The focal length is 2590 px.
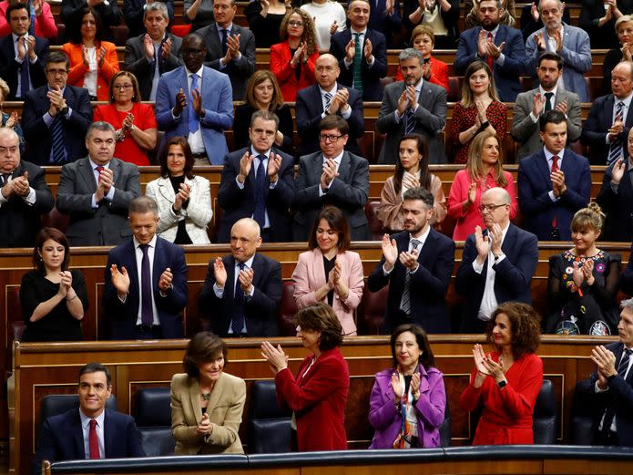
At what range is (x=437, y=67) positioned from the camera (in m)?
15.4

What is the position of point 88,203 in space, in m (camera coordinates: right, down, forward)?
(-1.07, -0.16, 12.09)

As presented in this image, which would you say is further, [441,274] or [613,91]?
[613,91]

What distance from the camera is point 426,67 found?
14.9 metres

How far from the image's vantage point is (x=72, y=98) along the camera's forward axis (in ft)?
45.4

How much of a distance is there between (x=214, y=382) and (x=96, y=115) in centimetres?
449

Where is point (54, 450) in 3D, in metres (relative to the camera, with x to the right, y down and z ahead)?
(-0.96, 0.78, 9.43)

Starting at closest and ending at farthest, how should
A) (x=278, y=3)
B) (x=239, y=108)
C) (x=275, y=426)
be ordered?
1. (x=275, y=426)
2. (x=239, y=108)
3. (x=278, y=3)

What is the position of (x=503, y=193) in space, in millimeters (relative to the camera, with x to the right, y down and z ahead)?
(818, -191, 11334)

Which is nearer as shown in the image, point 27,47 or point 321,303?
point 321,303

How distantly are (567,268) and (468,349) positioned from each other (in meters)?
0.91

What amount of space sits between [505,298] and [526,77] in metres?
5.49

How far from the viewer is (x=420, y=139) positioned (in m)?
12.7

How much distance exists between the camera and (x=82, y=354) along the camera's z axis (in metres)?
10.3

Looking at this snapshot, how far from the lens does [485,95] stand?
14.2 m

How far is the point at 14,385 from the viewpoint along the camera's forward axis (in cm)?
1029

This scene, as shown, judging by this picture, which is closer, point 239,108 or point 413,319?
point 413,319

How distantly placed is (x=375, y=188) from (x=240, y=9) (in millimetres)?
4580

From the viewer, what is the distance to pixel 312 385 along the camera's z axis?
9.27m

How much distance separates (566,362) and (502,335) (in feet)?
2.99

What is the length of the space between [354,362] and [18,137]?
9.36ft

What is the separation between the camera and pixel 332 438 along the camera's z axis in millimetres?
9337

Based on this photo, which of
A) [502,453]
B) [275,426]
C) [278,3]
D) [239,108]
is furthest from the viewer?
[278,3]
